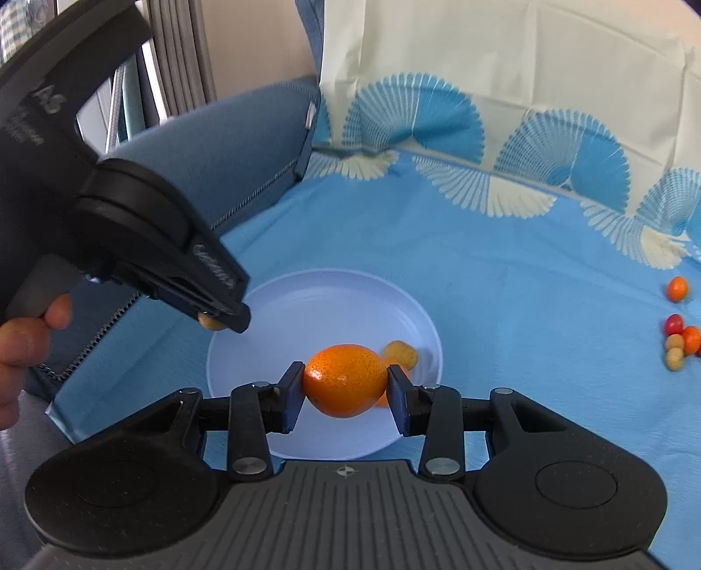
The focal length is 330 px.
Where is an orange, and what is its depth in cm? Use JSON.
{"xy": [346, 380], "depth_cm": 12.0}
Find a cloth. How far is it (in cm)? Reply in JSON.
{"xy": [503, 272], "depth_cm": 36.0}
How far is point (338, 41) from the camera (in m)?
0.483
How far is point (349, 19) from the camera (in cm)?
45.3
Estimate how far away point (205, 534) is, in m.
0.037
